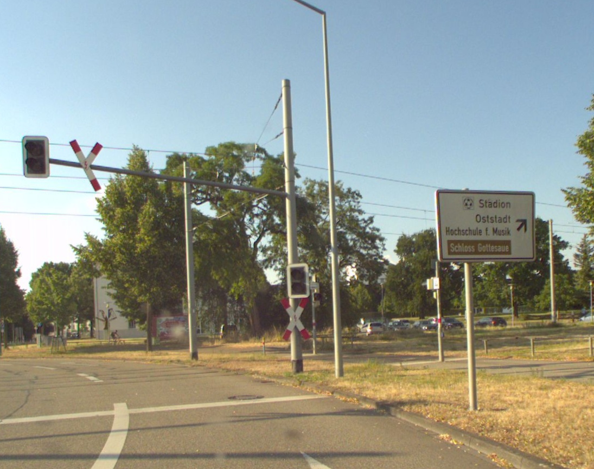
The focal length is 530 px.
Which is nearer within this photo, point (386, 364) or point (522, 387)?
point (522, 387)

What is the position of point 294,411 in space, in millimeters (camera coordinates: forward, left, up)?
(8844, 62, -3034)

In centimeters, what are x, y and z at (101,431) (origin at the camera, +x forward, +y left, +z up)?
(720, 288, -283)

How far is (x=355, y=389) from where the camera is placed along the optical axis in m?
10.7

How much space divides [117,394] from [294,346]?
18372 mm

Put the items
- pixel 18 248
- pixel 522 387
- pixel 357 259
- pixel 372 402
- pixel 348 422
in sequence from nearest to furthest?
pixel 348 422
pixel 372 402
pixel 522 387
pixel 357 259
pixel 18 248

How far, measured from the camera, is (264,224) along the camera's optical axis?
32.5 meters

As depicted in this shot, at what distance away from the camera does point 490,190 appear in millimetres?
8271

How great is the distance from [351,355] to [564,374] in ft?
41.7

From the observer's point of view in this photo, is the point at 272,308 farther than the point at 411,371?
Yes

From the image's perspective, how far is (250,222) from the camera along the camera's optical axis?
39167 mm

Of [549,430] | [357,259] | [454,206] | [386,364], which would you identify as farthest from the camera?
[357,259]

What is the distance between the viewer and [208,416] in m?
8.51

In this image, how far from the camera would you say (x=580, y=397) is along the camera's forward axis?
9126mm

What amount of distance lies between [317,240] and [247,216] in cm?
806

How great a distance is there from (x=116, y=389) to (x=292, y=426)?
7.24 metres

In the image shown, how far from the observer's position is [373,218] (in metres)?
46.7

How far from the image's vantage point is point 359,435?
6.81 metres

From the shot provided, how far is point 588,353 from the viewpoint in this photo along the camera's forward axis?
54.1 feet

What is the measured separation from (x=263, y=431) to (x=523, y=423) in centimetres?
346

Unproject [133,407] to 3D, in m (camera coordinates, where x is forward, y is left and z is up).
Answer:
(9.65, 3.20, -3.29)

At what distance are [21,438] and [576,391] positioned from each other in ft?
31.1

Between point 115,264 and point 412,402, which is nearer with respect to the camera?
point 412,402
